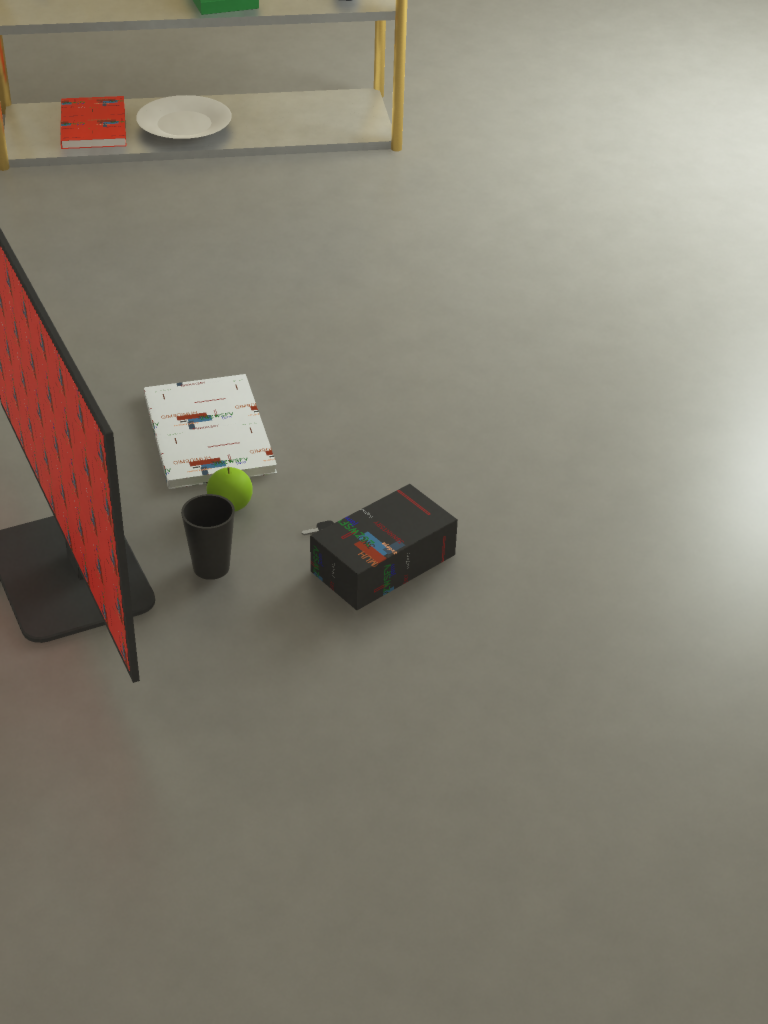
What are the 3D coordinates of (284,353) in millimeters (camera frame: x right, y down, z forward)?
(-152, -243, 2419)

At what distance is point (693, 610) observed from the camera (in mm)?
2007

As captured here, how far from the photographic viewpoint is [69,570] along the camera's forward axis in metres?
2.019

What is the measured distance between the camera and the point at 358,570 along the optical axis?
6.413ft

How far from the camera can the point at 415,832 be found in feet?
5.665

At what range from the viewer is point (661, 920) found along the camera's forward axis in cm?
164.8

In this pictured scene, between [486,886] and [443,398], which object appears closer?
[486,886]

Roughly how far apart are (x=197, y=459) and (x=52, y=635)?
37.3 cm

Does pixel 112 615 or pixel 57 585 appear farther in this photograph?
pixel 57 585

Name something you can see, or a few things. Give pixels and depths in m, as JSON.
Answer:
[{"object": "monitor", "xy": [68, 484], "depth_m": 1.830}, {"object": "box", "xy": [383, 546], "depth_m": 1.990}]

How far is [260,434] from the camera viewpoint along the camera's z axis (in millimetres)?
2237

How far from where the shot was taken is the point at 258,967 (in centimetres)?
159.2

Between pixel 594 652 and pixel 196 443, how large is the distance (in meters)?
0.648

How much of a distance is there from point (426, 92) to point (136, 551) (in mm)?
1433

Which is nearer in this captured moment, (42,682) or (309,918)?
(309,918)

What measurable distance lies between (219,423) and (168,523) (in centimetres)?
21.0

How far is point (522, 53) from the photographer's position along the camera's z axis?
10.725 feet

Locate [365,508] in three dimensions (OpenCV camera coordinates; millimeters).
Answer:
(-24, -5, 2046)
